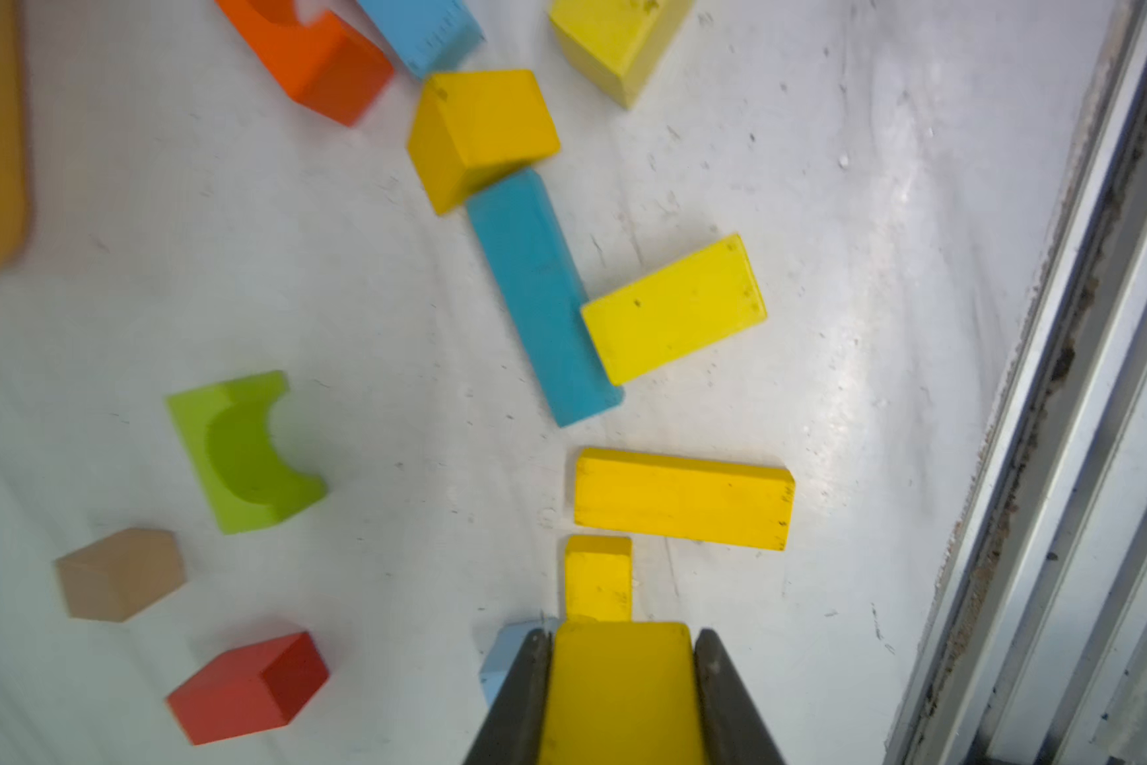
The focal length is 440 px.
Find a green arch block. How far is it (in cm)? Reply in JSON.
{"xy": [244, 453], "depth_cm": 19.5}
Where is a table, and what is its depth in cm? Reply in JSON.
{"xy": [873, 227], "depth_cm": 16.7}
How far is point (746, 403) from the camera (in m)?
0.186
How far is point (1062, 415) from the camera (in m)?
0.179
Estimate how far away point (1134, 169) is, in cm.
15.8
